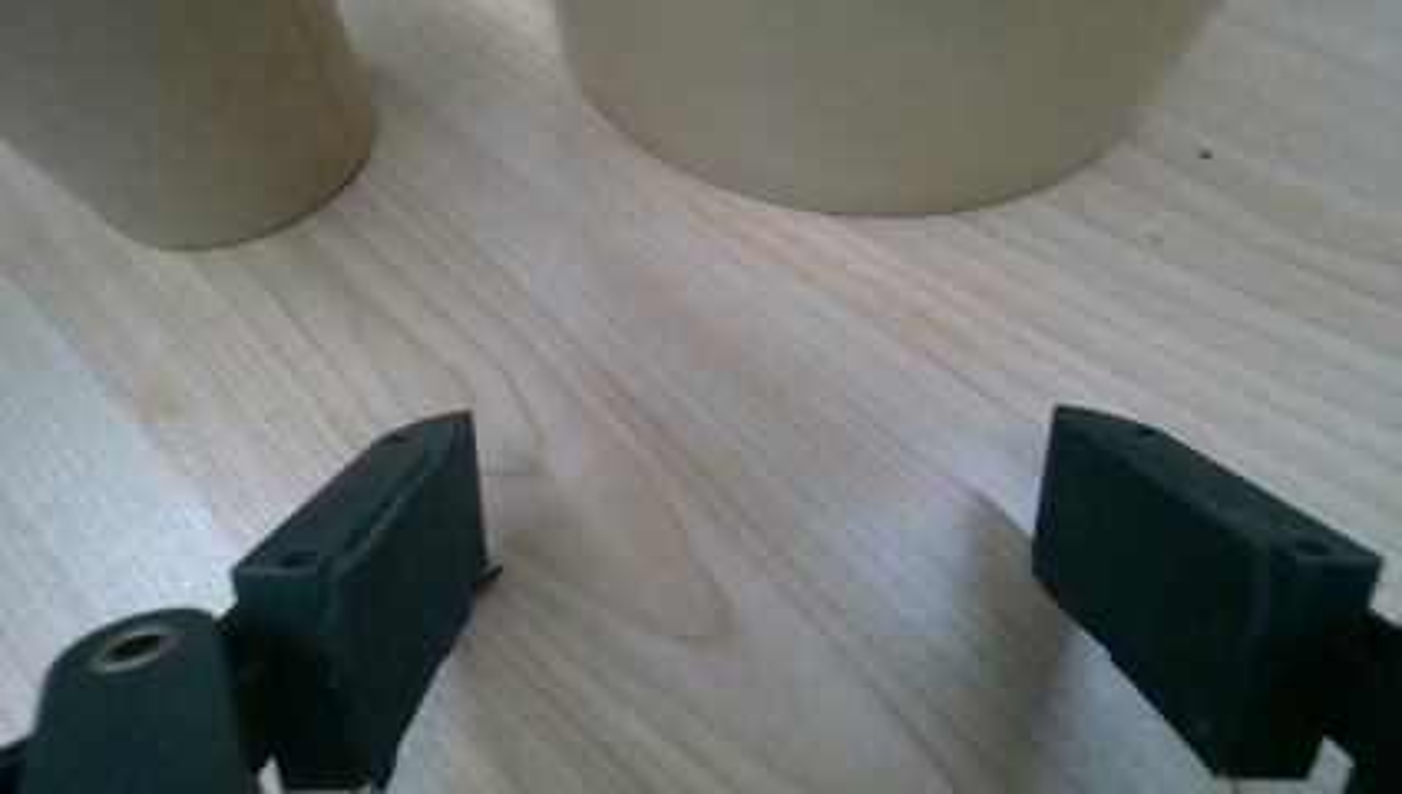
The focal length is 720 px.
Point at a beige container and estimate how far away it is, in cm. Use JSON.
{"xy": [838, 107], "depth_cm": 11.2}
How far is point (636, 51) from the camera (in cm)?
12.1
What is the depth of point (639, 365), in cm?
11.7
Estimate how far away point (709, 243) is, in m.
0.130
